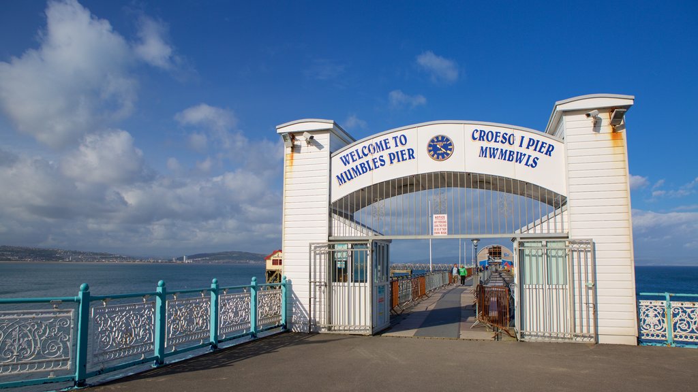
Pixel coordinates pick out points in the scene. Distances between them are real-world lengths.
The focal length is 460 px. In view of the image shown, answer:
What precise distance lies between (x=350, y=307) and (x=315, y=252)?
5.34 feet

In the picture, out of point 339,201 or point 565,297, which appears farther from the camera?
point 339,201

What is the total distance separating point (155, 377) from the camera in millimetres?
7152

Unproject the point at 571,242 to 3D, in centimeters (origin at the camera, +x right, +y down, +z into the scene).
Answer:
(485, 102, 1011)

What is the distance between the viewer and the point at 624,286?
980 cm

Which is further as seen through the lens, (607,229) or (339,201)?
(339,201)

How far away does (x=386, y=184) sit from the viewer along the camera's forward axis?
11.9m

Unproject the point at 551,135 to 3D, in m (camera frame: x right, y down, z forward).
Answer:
(4.71, -1.40, 10.77)

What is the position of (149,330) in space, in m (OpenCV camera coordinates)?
(-3.35, 2.26, 7.79)

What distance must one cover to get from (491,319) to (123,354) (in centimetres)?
867

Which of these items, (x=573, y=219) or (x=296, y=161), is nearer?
(x=573, y=219)

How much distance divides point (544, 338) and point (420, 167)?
476 cm

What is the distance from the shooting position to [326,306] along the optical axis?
11.5 m

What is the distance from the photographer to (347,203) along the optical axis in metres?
12.2

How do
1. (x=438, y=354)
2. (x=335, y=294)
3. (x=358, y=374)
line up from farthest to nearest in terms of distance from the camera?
(x=335, y=294) > (x=438, y=354) > (x=358, y=374)

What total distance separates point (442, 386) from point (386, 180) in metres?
5.84

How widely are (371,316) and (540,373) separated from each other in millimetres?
4462

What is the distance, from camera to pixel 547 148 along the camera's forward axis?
1067cm

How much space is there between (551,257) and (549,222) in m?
0.80

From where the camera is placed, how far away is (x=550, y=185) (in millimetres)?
10555

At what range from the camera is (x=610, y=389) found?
6645 mm

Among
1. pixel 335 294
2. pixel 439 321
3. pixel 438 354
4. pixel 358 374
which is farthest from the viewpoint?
pixel 439 321

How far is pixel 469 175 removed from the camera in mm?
11156
